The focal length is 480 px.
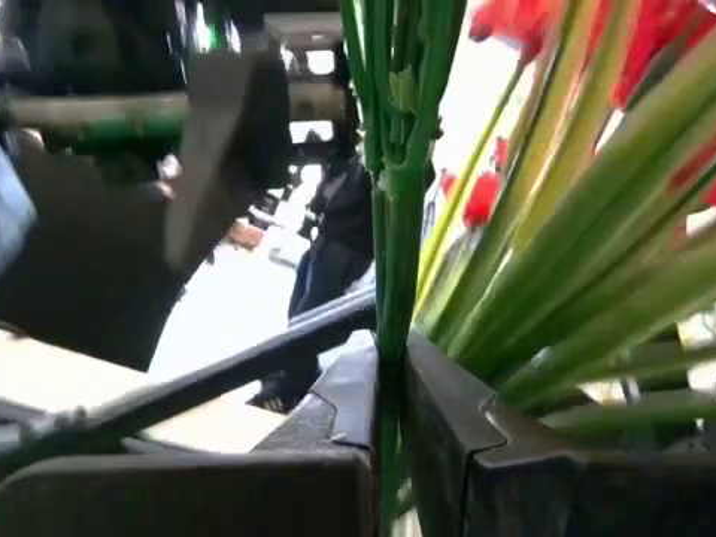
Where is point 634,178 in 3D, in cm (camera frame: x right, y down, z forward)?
(6.4, -2.1, 11.3)

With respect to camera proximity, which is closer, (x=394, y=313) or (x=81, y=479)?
(x=81, y=479)

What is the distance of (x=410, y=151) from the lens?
0.301 ft

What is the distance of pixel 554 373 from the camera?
11.6 centimetres

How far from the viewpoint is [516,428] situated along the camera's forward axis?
0.208ft

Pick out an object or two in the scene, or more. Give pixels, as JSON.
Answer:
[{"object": "thin green stem", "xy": [381, 221]}]

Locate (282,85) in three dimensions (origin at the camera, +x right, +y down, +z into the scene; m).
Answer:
(-0.025, -0.061, 0.162)

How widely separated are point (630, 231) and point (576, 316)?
24 mm

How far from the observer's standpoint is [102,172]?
17.9cm

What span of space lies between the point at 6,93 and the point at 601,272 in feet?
0.624

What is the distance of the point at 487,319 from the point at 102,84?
152 millimetres

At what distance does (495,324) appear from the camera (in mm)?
115

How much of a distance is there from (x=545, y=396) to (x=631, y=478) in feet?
0.285

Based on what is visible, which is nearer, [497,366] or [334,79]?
[497,366]

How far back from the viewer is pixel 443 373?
3.19 inches

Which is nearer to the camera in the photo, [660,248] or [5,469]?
[660,248]

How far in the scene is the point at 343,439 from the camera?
0.060 m

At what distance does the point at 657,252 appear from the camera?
0.117m
